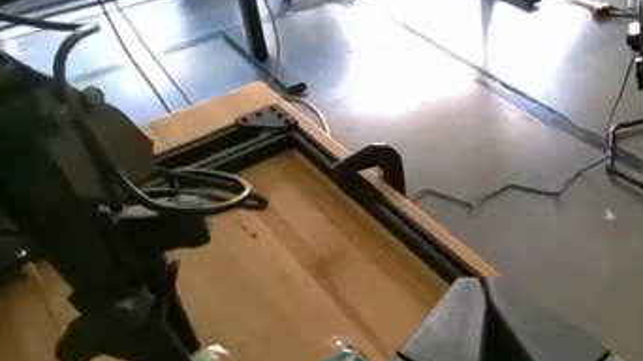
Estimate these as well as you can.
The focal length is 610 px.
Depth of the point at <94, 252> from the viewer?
0.45 m.
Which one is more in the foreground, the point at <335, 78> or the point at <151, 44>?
The point at <335, 78>.
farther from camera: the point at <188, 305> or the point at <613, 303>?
The point at <613, 303>.
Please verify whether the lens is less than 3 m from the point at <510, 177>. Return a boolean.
True
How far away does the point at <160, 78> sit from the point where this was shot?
2.83 m.
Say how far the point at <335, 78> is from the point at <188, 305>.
2.16 m.
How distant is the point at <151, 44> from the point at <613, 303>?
2.44 m.
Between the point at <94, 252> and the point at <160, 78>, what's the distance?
2.49 m.
